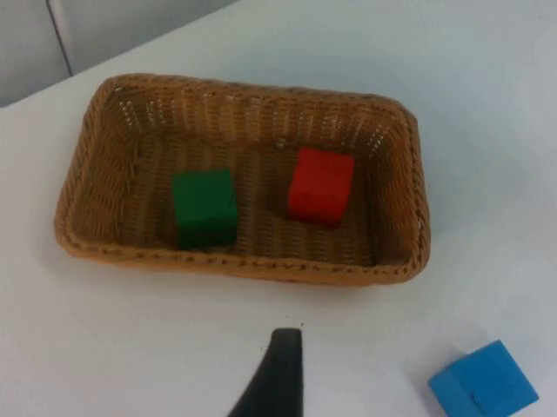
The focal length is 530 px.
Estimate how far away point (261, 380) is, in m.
0.091
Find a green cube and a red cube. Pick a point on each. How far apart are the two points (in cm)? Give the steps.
Green cube: at (204, 195), depth ≈ 43.4 cm
Red cube: at (322, 180), depth ≈ 45.2 cm
Offset in the image plane ≈ 9.9 cm
Depth offset = 45.2 − 43.4 = 1.8 cm
Distance = √(offset in the image plane² + depth offset²) = √(9.9² + 1.8²) = 10.1 cm
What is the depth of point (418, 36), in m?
0.659
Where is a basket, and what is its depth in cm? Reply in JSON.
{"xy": [153, 128], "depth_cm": 51.8}
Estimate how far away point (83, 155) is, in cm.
44.1
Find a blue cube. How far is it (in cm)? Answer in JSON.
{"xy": [484, 384], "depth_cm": 38.8}
